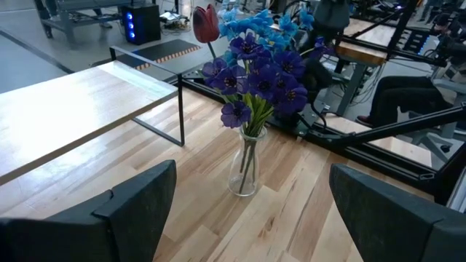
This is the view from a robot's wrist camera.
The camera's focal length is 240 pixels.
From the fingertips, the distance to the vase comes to 35 cm.
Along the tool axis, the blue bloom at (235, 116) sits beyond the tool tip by 17 cm.
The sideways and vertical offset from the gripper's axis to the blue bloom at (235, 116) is 1 cm left and 2 cm down.
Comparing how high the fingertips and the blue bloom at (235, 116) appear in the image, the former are lower.
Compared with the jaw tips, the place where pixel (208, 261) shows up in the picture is lower.
